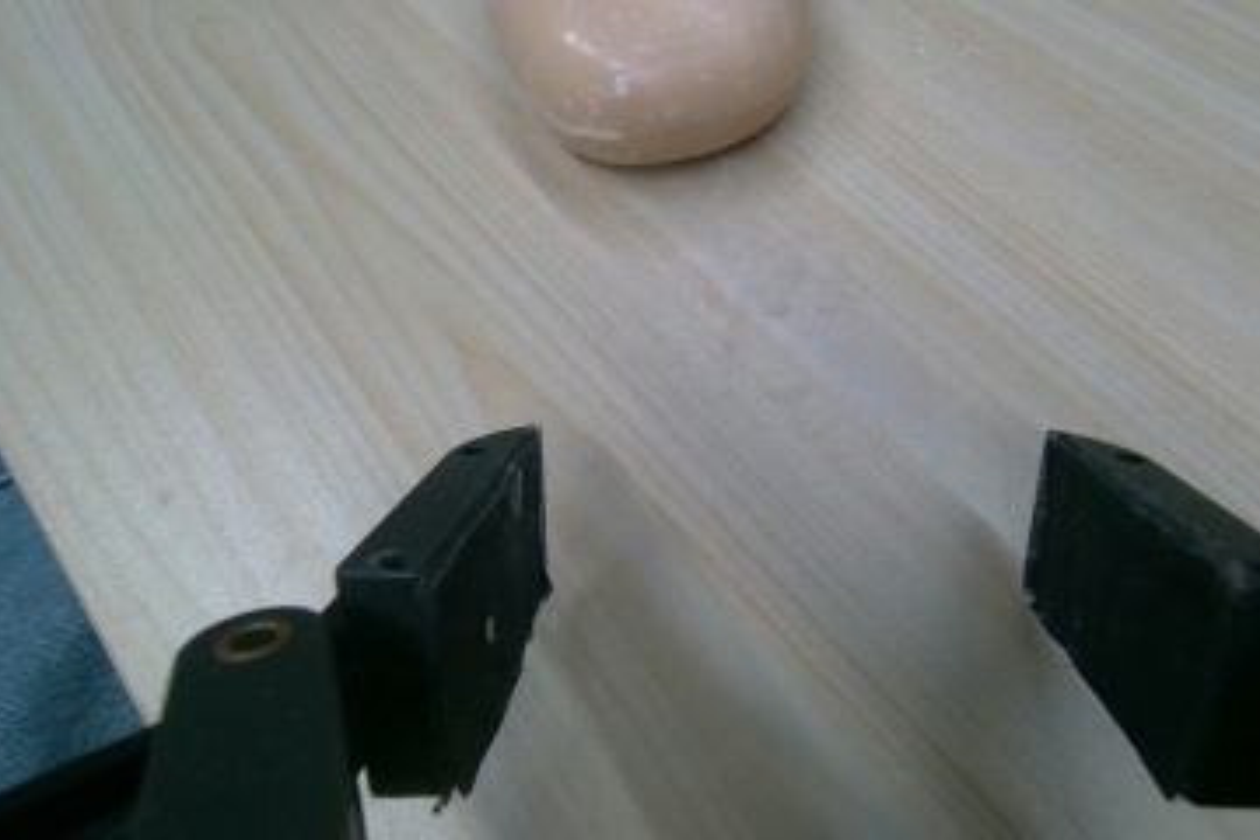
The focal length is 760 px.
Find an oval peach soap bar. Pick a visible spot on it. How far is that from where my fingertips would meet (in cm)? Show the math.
Where the fingertips would meet: at (772, 478), depth ≈ 11.2 cm
Oval peach soap bar: at (659, 78), depth ≈ 12.7 cm
Forward = object depth - fingertip depth = 12.7 - 11.2 = 1.5 cm
Right of the fingertips ≈ -1.8 cm
Down from the fingertips ≈ -6.6 cm
Straight-line distance = √(forward² + right² + down²) = √(1.5² + (-1.8)² + (-6.6)²) = 7.0 cm
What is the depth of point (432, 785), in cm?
6.7
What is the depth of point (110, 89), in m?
0.155
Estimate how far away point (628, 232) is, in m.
0.137
